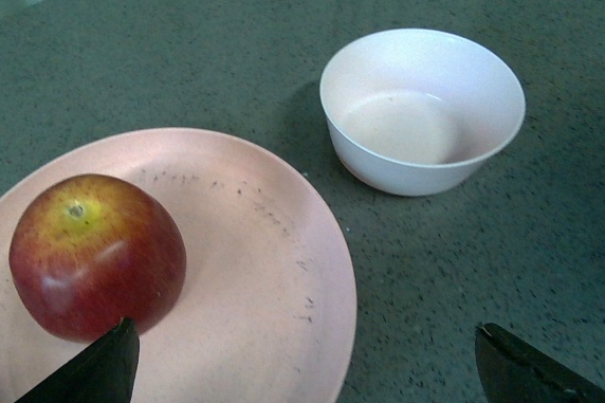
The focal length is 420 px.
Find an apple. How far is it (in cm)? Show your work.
Position in the image: (98, 254)
Opposite edges: (10, 272), (182, 239)
Span in pixels = sqrt((182 - 10)^2 + (272 - 239)^2) = 175 px
Physical span ≈ 7.6 cm
Distance from the camera = focal length * physical span / span in pixels = 420 * 7.6 / 175 = 18.2 cm
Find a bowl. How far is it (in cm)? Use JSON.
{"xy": [422, 104], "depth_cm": 30.0}
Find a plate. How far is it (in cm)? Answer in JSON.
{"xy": [241, 372], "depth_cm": 21.3}
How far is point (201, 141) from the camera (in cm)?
26.9
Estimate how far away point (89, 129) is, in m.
0.322
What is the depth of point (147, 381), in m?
0.214
